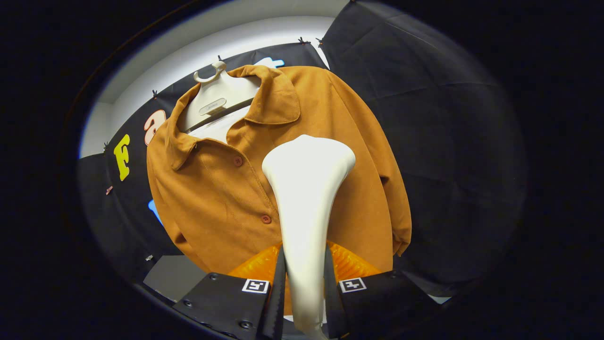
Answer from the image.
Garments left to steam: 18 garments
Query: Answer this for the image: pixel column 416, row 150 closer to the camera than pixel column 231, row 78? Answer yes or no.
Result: no
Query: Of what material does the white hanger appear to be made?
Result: Apparently plastic
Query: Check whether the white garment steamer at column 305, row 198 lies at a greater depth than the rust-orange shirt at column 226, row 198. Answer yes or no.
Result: no
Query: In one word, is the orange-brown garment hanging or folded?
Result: Hanging
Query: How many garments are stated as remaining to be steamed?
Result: There are 18 garments left to steam.
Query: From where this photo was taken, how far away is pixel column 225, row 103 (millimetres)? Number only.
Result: 193
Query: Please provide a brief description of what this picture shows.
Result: A gripper holds a smooth white handheld device in front of a collared orange-brown garment on a white hanger, with dark cloth and colourful letters behind it.
